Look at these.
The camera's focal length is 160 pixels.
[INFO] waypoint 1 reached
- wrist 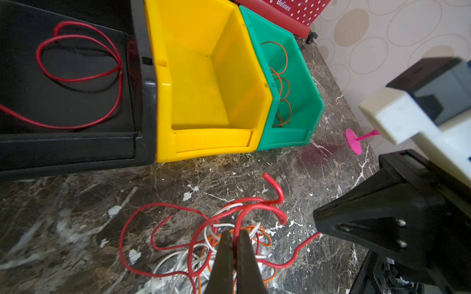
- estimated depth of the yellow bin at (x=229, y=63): 232 millimeters.
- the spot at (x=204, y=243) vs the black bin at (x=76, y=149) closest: The black bin at (x=76, y=149).
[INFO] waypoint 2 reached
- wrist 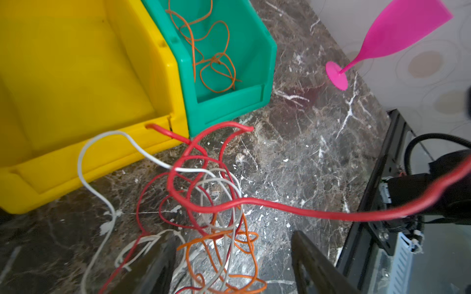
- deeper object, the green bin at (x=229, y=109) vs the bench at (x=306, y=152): The bench.
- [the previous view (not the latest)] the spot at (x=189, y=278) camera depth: 148 millimeters.
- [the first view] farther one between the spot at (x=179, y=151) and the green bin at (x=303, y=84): The green bin at (x=303, y=84).
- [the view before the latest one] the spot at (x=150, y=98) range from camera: 118 millimeters.
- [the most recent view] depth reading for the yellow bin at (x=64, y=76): 155 millimeters.
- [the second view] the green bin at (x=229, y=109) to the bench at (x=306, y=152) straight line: 157 millimeters.
